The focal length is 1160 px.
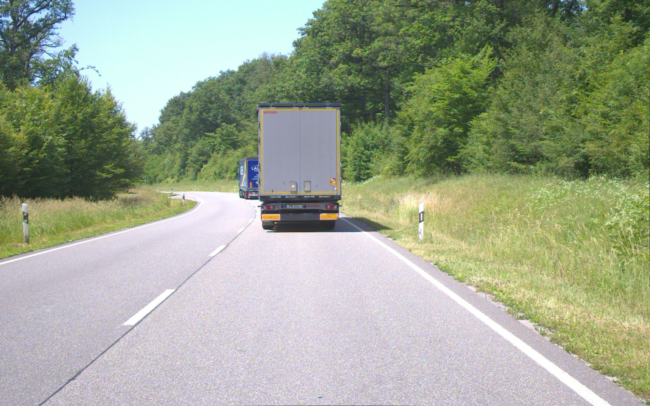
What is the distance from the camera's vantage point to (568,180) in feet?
122

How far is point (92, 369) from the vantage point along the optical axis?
9.41 metres

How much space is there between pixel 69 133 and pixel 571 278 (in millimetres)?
54435

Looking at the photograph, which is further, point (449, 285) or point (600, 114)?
point (600, 114)

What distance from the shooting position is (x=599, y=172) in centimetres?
3865

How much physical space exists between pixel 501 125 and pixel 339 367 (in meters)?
45.9

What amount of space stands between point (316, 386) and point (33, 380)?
2.21 meters

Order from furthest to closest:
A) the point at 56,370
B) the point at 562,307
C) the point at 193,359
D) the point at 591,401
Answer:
the point at 562,307, the point at 193,359, the point at 56,370, the point at 591,401

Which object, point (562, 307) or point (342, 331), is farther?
point (562, 307)

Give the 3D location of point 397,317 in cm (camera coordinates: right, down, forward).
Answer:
(85, 134, 1313)

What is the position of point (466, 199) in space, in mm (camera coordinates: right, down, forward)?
(5678, 37, 45769)

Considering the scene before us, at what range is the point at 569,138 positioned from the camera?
43462mm

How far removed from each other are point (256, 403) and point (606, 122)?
3379 centimetres

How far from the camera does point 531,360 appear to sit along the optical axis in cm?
1004

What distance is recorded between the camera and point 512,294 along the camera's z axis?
15.8 m

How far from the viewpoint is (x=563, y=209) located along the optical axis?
1302 inches

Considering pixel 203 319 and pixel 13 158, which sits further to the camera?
pixel 13 158

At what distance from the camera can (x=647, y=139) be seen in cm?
3088

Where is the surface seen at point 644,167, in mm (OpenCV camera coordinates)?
(8885, -865, 32074)

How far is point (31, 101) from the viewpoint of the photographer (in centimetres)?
5846

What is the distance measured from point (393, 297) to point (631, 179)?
1973cm

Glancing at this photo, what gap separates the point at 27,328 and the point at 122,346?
1719 mm

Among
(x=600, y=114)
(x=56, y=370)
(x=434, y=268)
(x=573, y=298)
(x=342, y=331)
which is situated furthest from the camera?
(x=600, y=114)
